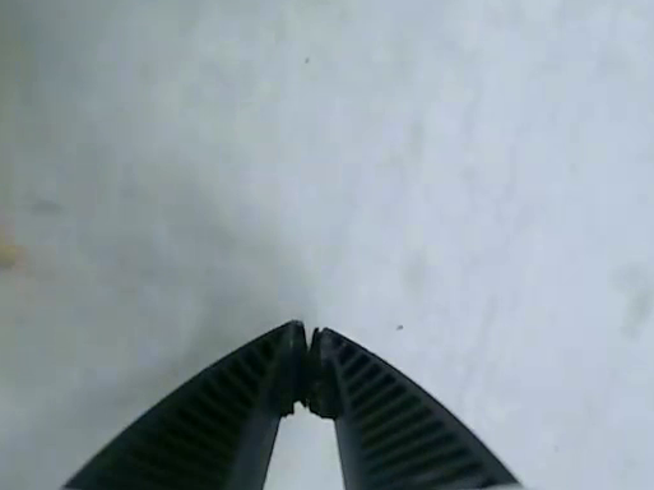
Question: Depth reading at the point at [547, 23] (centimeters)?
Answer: 13.7 cm

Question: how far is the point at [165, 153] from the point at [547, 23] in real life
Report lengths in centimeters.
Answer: 9.5 cm

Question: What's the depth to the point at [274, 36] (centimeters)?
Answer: 12.6 cm

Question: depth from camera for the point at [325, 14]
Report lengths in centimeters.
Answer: 12.7 cm

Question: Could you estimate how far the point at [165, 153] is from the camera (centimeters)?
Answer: 12.4 cm

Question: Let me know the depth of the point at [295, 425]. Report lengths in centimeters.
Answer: 13.9 cm

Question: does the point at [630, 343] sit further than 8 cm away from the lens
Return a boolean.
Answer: true

